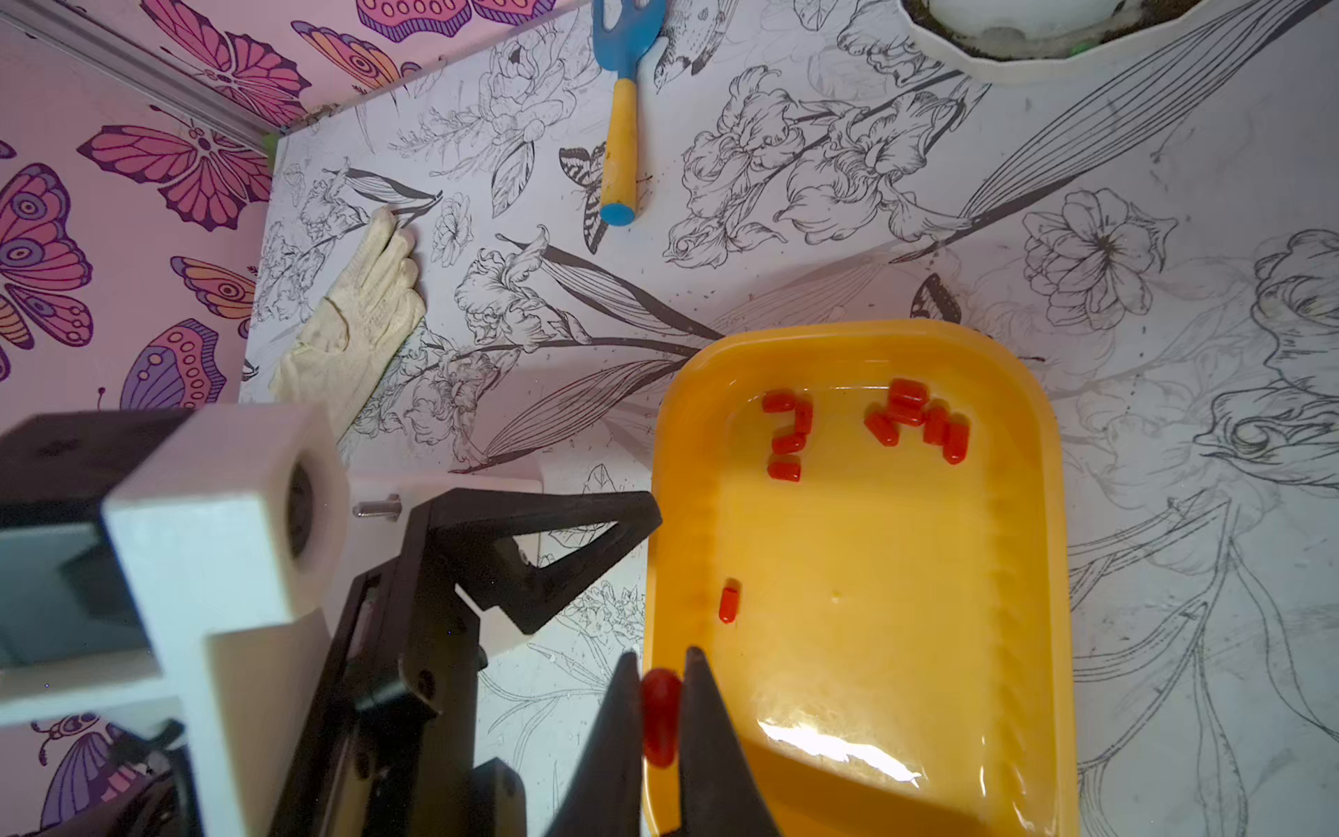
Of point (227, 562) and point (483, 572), point (227, 562) is higher.
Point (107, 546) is 0.255 m above the table.
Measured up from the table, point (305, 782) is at 0.214 m.
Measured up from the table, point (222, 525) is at 0.247 m.
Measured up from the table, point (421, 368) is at 0.000 m.
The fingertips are 0.192 m off the table.
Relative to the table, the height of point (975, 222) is 0.000 m.
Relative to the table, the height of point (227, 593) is 0.243 m.
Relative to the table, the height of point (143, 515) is 0.254 m.
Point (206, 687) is 0.240 m above the table.
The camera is 0.283 m above the table.
